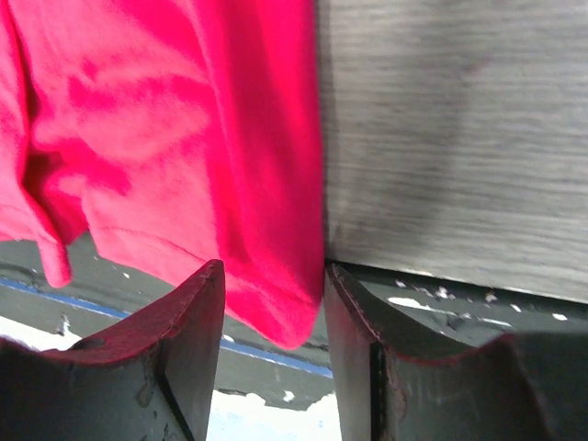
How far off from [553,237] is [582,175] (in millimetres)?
20

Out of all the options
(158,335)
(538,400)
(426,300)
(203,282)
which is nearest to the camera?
(538,400)

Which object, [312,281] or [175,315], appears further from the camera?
[312,281]

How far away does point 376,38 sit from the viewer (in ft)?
0.337

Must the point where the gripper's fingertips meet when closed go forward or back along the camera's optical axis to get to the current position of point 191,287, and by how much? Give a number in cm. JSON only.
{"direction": "back", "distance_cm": 3.5}

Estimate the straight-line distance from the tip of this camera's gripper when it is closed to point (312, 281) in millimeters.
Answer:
15

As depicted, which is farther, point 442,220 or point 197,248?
point 197,248

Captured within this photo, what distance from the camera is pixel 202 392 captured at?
0.341ft

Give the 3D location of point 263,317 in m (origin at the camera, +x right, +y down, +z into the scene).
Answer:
(-0.013, 0.039, 0.159)

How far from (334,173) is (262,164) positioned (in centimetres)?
2.4

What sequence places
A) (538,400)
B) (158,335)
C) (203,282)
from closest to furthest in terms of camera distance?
(538,400)
(158,335)
(203,282)

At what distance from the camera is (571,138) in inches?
3.93

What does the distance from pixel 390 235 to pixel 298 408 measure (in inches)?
4.88

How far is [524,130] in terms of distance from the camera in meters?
0.102

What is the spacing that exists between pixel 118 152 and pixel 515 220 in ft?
0.448

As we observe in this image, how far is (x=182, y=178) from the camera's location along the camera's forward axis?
0.142 metres

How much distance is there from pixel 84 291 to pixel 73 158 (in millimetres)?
101

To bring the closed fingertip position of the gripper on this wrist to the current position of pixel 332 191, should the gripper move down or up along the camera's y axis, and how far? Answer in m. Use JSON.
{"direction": "up", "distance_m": 0.030}

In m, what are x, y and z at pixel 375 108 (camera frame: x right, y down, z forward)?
(0.023, -0.031, 0.113)

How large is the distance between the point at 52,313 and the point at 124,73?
0.196m

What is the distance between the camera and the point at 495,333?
5.53 inches

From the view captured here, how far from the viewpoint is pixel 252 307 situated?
0.159 meters

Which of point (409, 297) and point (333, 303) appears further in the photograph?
point (409, 297)

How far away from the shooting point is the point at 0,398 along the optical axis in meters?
0.034

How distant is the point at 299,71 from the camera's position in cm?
11.1

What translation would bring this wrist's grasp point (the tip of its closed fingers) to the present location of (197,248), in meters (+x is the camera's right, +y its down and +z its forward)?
(-0.031, -0.009, 0.007)

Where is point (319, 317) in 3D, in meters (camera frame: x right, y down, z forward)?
(0.010, 0.041, 0.168)
